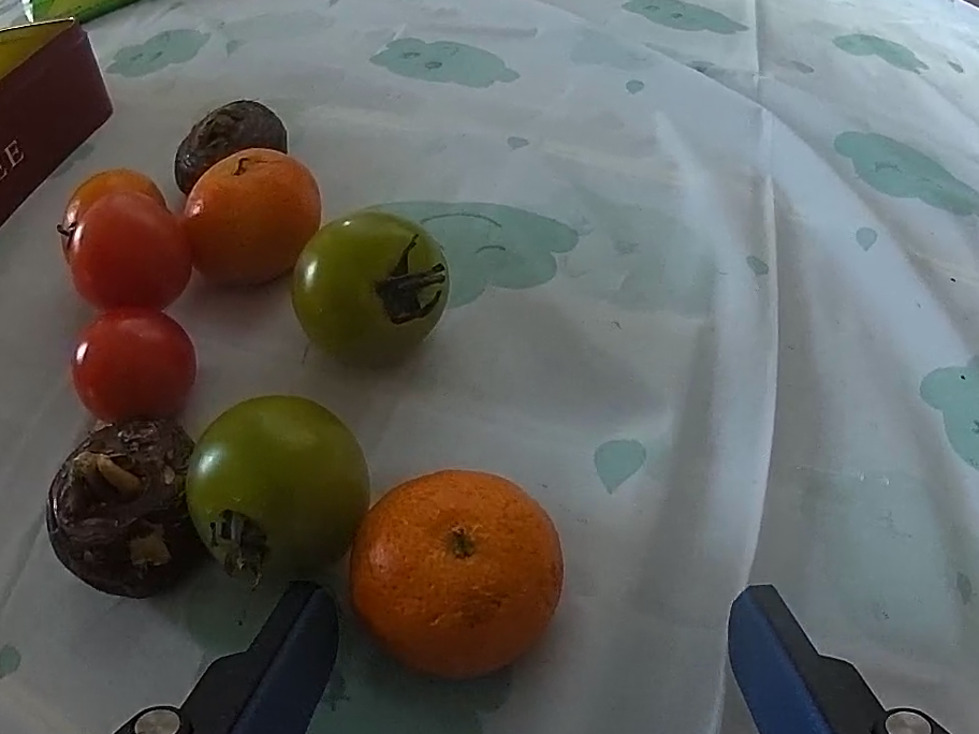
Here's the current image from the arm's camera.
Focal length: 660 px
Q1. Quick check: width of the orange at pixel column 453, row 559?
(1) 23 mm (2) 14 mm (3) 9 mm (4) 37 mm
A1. 4

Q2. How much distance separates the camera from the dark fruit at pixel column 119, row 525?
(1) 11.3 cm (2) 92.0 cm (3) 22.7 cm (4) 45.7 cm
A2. 1

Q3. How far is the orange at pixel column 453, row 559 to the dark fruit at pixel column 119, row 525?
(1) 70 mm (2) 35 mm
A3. 1

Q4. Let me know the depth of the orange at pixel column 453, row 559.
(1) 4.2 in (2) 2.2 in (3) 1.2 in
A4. 1

